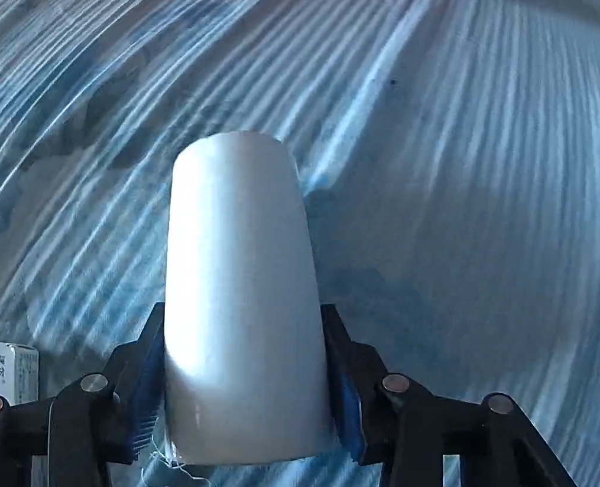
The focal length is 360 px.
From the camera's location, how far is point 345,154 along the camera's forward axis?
0.16 meters

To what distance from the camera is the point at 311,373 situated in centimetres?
9.2

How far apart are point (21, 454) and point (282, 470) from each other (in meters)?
0.09

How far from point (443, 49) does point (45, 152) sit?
0.25m

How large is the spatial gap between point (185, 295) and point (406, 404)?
6.4cm

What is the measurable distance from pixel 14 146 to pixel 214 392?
0.602 ft

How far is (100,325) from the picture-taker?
0.13m

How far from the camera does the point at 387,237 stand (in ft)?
0.50

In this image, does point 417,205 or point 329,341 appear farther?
point 417,205

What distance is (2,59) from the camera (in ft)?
0.60

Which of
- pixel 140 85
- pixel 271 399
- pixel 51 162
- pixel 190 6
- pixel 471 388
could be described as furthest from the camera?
pixel 190 6

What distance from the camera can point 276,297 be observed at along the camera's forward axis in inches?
3.75

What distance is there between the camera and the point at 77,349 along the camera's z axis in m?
0.12

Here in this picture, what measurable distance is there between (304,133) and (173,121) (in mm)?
65

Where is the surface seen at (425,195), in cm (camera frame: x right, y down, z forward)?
(5.8, -2.1, 16.0)

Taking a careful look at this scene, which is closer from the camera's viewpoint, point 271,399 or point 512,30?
point 271,399

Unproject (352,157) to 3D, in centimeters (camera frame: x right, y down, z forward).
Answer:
(2.5, -3.9, 16.4)

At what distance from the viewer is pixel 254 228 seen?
4.03 inches

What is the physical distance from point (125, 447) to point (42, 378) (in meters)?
0.09

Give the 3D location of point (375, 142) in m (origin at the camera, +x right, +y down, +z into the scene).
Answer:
(0.037, -0.048, 0.168)

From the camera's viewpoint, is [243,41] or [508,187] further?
[243,41]

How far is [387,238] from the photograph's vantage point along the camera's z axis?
0.15 metres

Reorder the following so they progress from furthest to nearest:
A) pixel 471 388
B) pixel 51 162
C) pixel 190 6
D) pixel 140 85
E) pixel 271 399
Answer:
pixel 190 6
pixel 140 85
pixel 51 162
pixel 471 388
pixel 271 399
